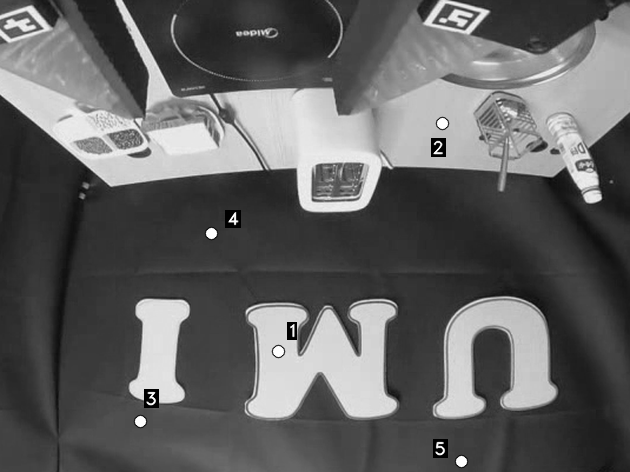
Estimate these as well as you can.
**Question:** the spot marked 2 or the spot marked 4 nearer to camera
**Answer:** spot marked 2

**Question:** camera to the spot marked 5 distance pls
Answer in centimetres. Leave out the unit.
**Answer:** 69.9

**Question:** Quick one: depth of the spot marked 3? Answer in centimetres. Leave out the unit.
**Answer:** 79.8

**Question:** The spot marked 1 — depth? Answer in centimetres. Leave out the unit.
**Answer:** 82.9

